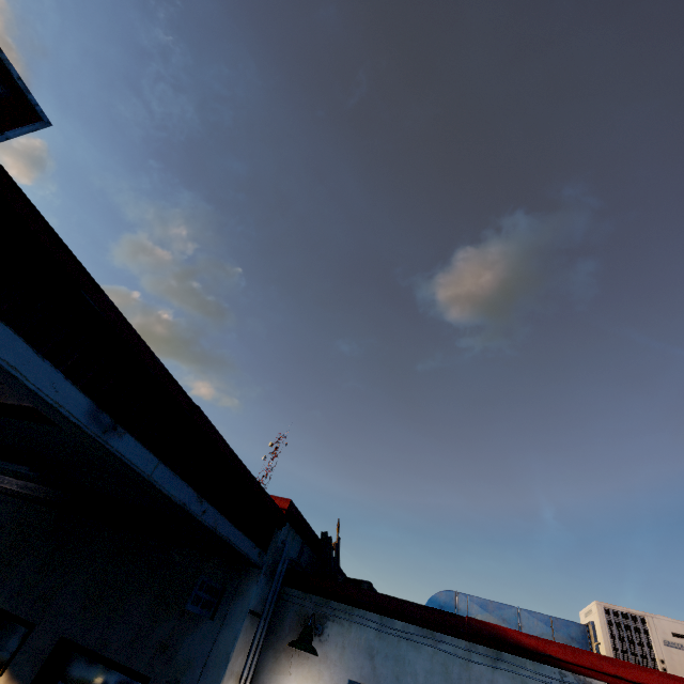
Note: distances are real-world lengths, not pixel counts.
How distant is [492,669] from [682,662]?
9.44ft

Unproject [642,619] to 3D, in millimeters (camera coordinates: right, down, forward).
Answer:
(4642, 4280, 5277)

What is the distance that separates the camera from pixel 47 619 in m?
5.29

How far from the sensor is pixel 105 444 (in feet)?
9.14

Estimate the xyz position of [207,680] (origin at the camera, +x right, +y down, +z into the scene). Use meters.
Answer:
(-1.72, 4.33, 4.38)

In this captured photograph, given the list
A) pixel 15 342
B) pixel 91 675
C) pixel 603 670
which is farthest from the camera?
pixel 91 675

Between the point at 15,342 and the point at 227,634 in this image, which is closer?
the point at 15,342

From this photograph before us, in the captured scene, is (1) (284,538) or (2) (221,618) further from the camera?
(1) (284,538)

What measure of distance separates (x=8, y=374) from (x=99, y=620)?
5.14 m

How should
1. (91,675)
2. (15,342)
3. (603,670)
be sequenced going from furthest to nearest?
(91,675) → (603,670) → (15,342)

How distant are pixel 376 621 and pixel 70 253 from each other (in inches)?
239

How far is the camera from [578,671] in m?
4.35

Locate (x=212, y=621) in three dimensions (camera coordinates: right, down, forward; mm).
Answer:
(-1832, 3942, 4824)

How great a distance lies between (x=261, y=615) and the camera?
5.02 m

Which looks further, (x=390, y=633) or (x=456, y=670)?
(x=390, y=633)

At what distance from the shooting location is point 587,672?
4328 mm

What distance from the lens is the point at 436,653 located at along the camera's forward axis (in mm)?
4777

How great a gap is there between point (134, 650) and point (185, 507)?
9.96ft

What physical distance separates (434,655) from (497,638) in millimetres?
901

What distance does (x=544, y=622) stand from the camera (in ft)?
18.6

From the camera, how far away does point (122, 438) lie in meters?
2.93

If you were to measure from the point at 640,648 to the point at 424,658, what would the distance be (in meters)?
3.29

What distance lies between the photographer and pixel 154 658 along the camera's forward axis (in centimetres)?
465
